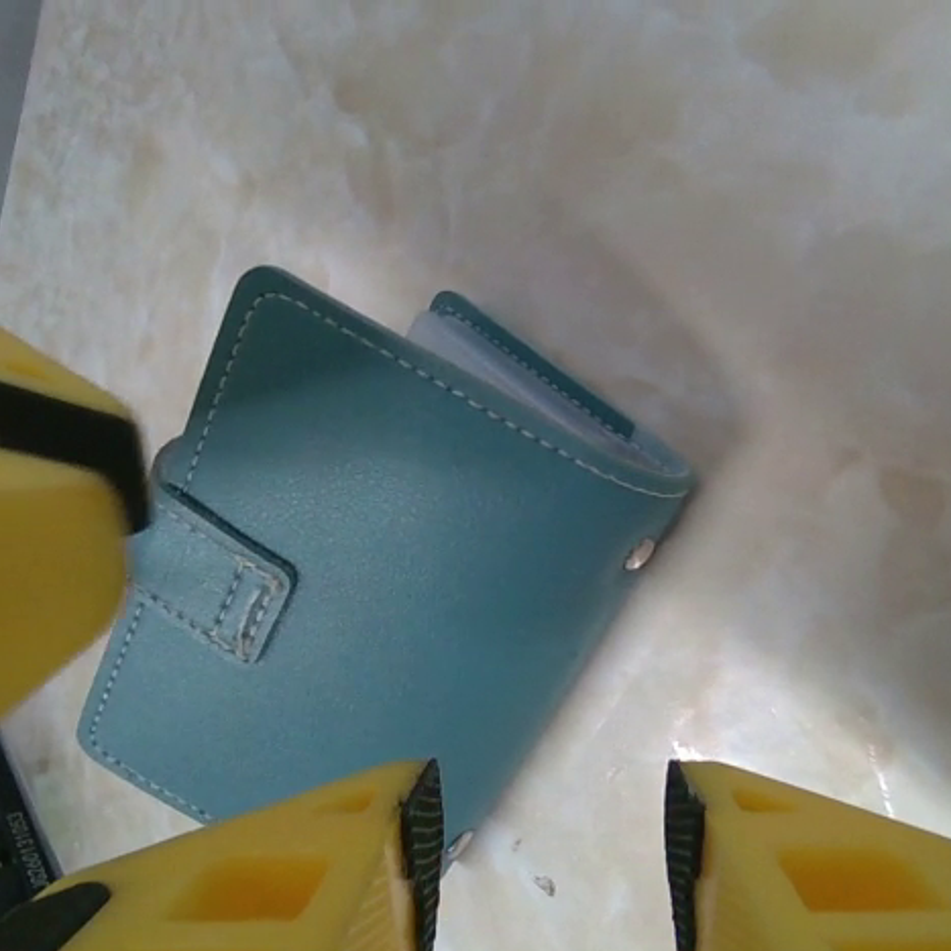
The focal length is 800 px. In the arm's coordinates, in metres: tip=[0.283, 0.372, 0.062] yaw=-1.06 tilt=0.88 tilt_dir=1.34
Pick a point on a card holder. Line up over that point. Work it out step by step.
Card holder: pixel (394, 548)
Spot straight below the gripper: (756, 735)
Error right in the picture ≈ -0.042 m
Error up in the picture ≈ 0.031 m
Picture right, in the arm's axes = (cos(yaw), sin(yaw)) = (cos(-1.06), sin(-1.06)) = (0.489, -0.872)
Picture up, in the arm's axes = (-sin(yaw), cos(yaw)) = (0.872, 0.489)
Move = error right × picture right + error up × picture up = -0.042 × (0.489, -0.872) + 0.031 × (0.872, 0.489) = (0.006, 0.052) m
Target = tip + move = (0.283, 0.372) + (0.006, 0.052) = (0.289, 0.424) m
Length of the move = √(0.006² + 0.052²) = 0.052 m
Lined up already (within 0.02 m)? 0.052 ≥ 0.02, so no
